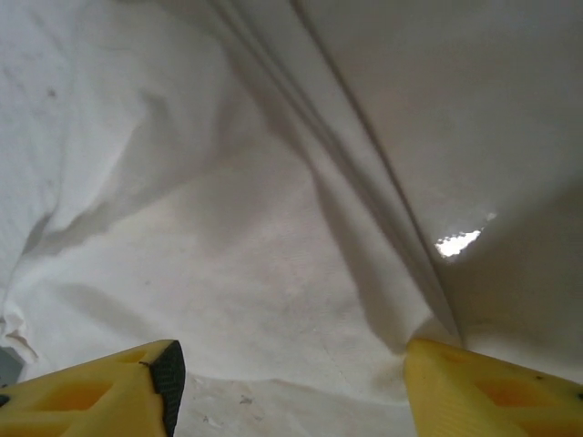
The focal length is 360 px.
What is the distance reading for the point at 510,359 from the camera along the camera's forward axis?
0.09 meters

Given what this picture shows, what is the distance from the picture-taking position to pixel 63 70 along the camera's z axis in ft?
0.37

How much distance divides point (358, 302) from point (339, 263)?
13 millimetres

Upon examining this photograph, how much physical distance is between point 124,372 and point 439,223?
0.07m

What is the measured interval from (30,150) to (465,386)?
18.3 centimetres

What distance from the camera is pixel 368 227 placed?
0.288ft

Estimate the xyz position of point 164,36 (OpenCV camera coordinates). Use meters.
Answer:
(-0.031, -0.045, 0.086)

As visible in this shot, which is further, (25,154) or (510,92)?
(25,154)

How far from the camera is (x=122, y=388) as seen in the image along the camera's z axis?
0.219 ft

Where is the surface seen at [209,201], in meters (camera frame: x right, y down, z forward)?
(-0.025, -0.006, 0.110)

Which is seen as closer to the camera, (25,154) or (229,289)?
(229,289)

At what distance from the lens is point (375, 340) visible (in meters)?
0.10

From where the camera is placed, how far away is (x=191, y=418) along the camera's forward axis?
27.1 cm

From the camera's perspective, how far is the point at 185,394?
0.24 meters

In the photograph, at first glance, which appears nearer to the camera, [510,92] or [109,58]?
[510,92]

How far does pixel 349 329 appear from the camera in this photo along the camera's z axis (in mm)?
107

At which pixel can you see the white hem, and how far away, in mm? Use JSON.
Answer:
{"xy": [273, 299], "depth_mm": 121}
